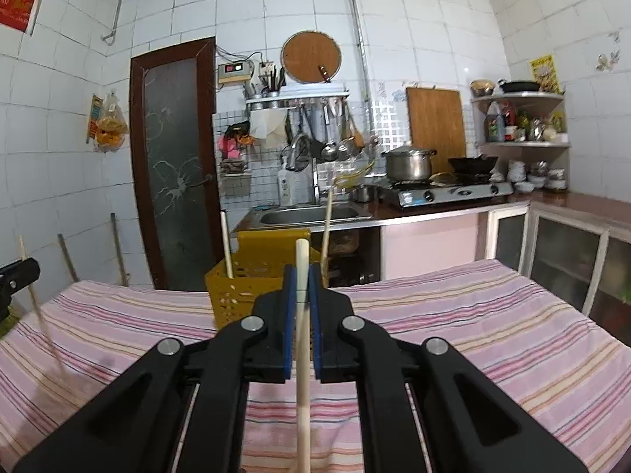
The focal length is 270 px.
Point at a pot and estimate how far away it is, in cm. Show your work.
Location: (405, 164)
Endpoints: (408, 145), (409, 181)
Apparent size = sqrt((409 - 408)**2 + (181 - 145)**2) = 36 px
Physical size ~ 17.1 cm
Depth = focal length * physical size / apparent size = 270 * 17.1 / 36 = 128.2 cm
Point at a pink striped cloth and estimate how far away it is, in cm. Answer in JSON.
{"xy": [479, 305], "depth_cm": 35.9}
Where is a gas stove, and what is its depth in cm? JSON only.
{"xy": [403, 195], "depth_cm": 114.8}
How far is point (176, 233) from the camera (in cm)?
169.5
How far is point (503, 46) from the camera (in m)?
1.539
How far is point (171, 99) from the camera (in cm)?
156.6
